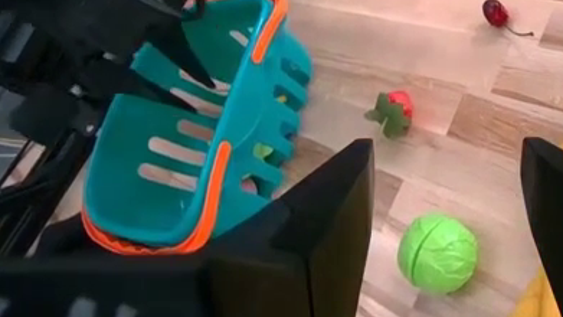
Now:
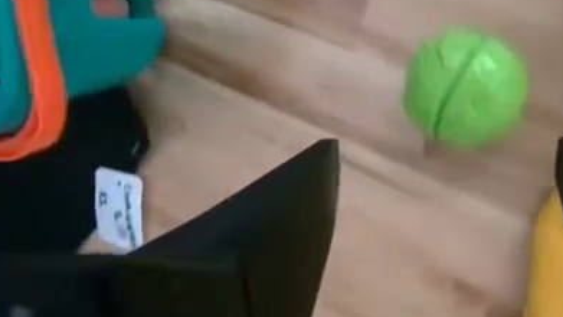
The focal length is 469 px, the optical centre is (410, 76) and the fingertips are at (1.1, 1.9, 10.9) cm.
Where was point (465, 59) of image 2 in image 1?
[431, 227]
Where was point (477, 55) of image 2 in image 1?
[438, 225]
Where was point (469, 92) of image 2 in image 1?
[431, 246]
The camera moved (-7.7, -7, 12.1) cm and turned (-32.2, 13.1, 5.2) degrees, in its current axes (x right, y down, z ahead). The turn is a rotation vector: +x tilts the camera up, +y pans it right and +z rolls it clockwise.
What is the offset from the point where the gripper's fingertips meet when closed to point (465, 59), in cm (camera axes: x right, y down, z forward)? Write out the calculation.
Same point in image 1: (431, 227)
Lens distortion: small
Corrected for the turn = (431, 227) rotated by (32.2, -13.1, -5.2) degrees = (322, -42)
Parallax in x = 322 - 465 = -143 px
Pixels from centre = 322 - 410 = -88 px
Depth = (focal length * move right - pixels from centre * move ahead) / parallax = (469 * (-7.7) - (-88) * 12.1) / (-143) = (-3611.3 - (-1064.8)) / (-143) = -2546.5 / (-143) = 17.8 cm
Right of the camera = (x - centre x) * depth / focal length = (465 - 410) * 17.8 / 469 = 2.1 cm
Down from the camera = (y - centre y) * depth / focal length = (59 - 76) * 17.8 / 469 = -0.6 cm
Offset = (right, down, depth) - fingertips = (2.1, -0.6, 17.8) - (1.1, 1.9, 10.9) = (1.0, -2.5, 6.9) cm
If I closed now, would that point be between the fingertips? no
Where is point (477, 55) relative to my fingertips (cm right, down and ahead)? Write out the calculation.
Same point in image 1: (438, 225)
Lens distortion: small
Corrected for the turn = (438, 225) rotated by (32.2, -13.1, -5.2) degrees = (329, -45)
Parallax in x = 329 - 477 = -148 px
Pixels from centre = 329 - 410 = -81 px
Depth = (focal length * move right - pixels from centre * move ahead) / parallax = (469 * (-7.7) - (-81) * 12.1) / (-148) = (-3611.3 - (-980.1)) / (-148) = -2631.2 / (-148) = 17.8 cm
Right of the camera = (x - centre x) * depth / focal length = (477 - 410) * 17.8 / 469 = 2.5 cm
Down from the camera = (y - centre y) * depth / focal length = (55 - 76) * 17.8 / 469 = -0.8 cm
Offset = (right, down, depth) - fingertips = (2.5, -0.8, 17.8) - (1.1, 1.9, 10.9) = (1.4, -2.7, 6.9) cm
If I closed now, would that point be between the fingertips? no
